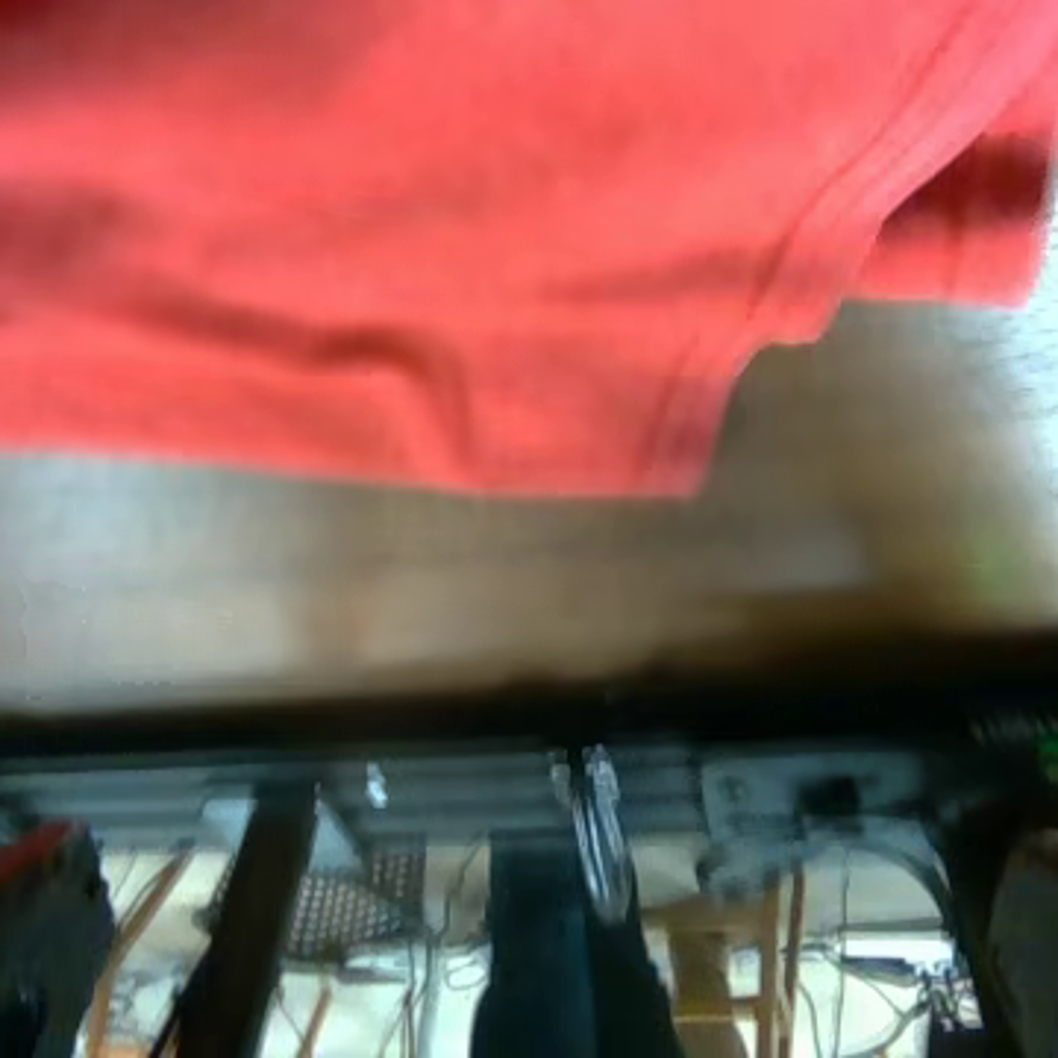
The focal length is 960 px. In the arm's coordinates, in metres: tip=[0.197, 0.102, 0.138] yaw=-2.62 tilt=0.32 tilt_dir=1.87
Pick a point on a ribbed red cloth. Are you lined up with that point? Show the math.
Ribbed red cloth: pixel (386, 239)
Spot straight below the gripper: (606, 240)
Offset right in the image ≈ -0.048 m
Offset up in the image ≈ -0.005 m
Image right, in the arm's axes = (cos(yaw), sin(yaw)) = (cos(-2.62), sin(-2.62)) = (-0.867, -0.498)
Image up, in the arm's axes = (-sin(yaw), cos(yaw)) = (0.498, -0.867)
Move = offset right * image right + offset up * image up = -0.048 * (-0.867, -0.498) + (-0.005) * (0.498, -0.867) = (0.039, 0.028) m
Goal = tip + move = (0.197, 0.102) + (0.039, 0.028) = (0.236, 0.130) m
Distance to move = sqrt(0.039^2 + 0.028^2) = 0.048 m
Lined up (within 0.02 m)? 0.048 >= 0.02, so no
